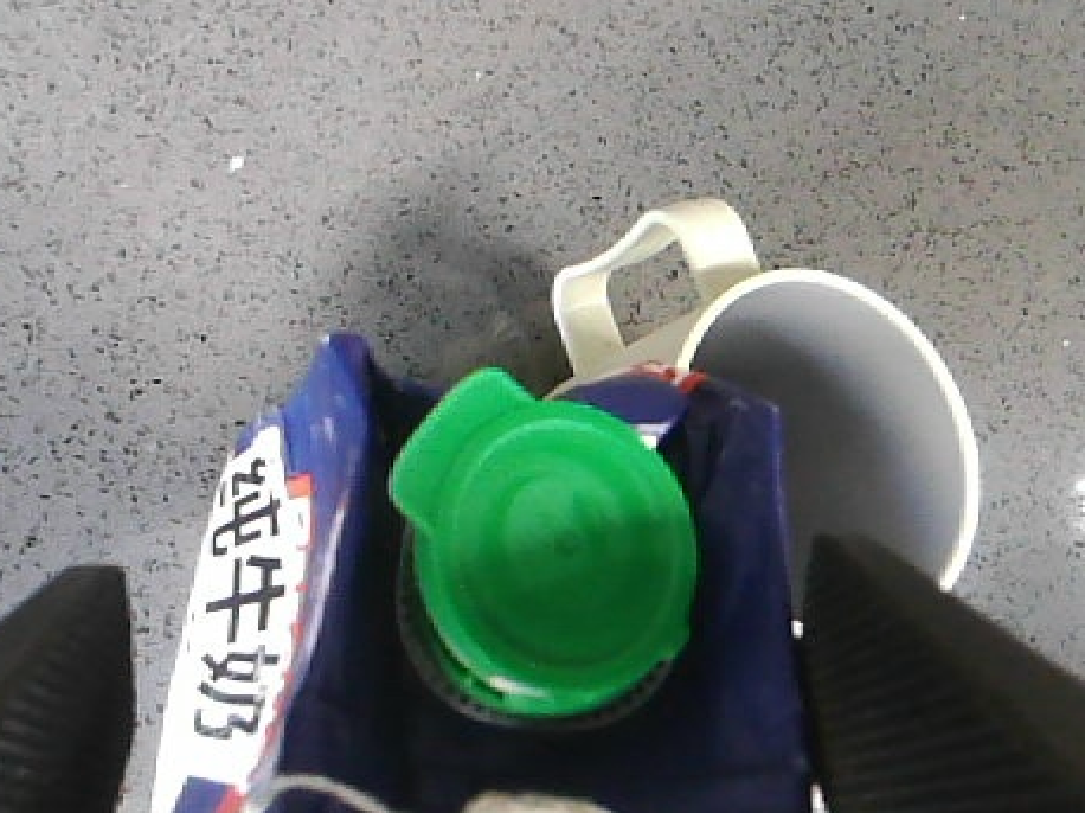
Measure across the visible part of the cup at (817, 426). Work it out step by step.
Actual size: about 11.9 cm
Endpoints: (623, 236), (962, 568)
Size in the image = sqrt((962 - 623)^2 + (568 - 236)^2) = 474 px
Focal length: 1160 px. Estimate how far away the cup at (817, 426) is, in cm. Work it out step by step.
Depth = focal length * actual size / size in the image = 1160 * 11.9 / 474 = 29.1 cm
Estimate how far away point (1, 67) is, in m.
0.318
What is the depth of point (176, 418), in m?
0.313
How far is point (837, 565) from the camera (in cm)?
10.3
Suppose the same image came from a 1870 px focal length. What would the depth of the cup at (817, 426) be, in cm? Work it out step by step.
Depth = focal length * actual size / size in the image = 1870 * 11.9 / 474 = 46.9 cm
